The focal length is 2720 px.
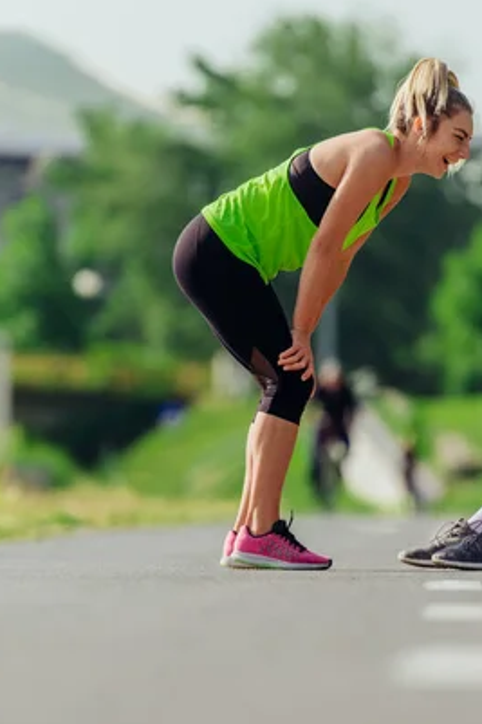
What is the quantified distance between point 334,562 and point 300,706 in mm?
5708

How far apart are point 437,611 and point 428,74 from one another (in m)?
2.07

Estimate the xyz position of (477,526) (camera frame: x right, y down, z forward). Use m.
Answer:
(0.80, 0.56, 9.20)

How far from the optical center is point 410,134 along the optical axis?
29.9 ft

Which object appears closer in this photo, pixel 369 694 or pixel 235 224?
pixel 369 694

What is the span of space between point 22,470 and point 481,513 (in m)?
33.1

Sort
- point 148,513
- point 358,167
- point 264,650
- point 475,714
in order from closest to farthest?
point 475,714 → point 264,650 → point 358,167 → point 148,513

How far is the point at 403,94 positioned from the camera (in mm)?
9116

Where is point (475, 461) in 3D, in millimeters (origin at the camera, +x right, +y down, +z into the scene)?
(5073, 2147, 58756)

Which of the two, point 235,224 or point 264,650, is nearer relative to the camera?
point 264,650

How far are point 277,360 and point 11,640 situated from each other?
2684 mm

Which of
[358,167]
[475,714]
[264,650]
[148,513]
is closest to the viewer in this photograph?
[475,714]

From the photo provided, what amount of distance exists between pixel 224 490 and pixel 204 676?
184 ft

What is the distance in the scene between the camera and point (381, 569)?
10.1 meters

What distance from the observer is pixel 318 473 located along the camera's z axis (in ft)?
107

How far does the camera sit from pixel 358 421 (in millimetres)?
60443

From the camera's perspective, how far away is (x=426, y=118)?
9.04 metres

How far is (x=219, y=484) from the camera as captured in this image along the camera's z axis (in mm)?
63334

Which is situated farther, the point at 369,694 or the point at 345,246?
the point at 345,246

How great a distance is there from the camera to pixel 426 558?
31.2 feet

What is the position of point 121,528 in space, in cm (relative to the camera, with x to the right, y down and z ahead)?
(-79, 110, 1802)

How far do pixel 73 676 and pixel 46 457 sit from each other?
148 ft

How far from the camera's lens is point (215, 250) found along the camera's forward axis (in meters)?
9.39
